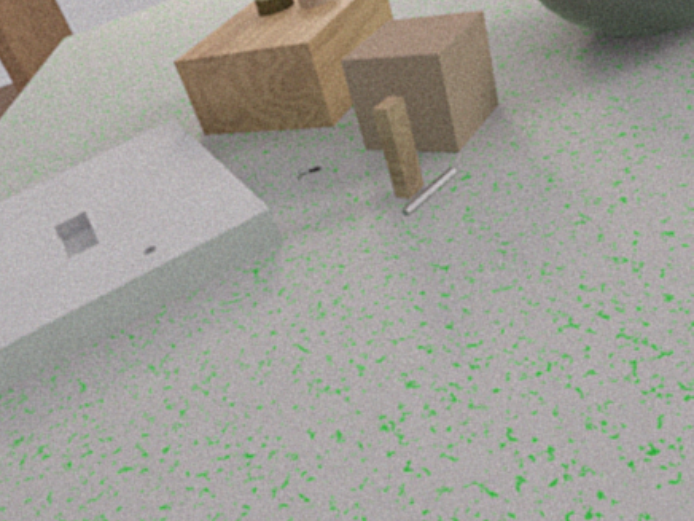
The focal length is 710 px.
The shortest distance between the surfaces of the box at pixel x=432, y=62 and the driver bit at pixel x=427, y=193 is 23mm.
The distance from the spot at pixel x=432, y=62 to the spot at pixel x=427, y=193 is 73mm.
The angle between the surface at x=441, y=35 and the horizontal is 1 deg.
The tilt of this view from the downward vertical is 57 deg.
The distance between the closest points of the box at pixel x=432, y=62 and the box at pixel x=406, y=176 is 35mm.
